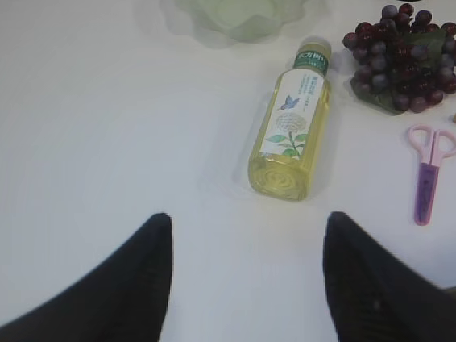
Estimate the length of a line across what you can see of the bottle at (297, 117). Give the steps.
Real size ≈ 6.0 cm
Opposite edges: (267, 110), (325, 124)
Size in pixels = √((325 - 267)² + (124 - 110)²) = 60 px
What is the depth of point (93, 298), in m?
0.075
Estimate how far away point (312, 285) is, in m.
0.345
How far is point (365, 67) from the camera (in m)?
0.460
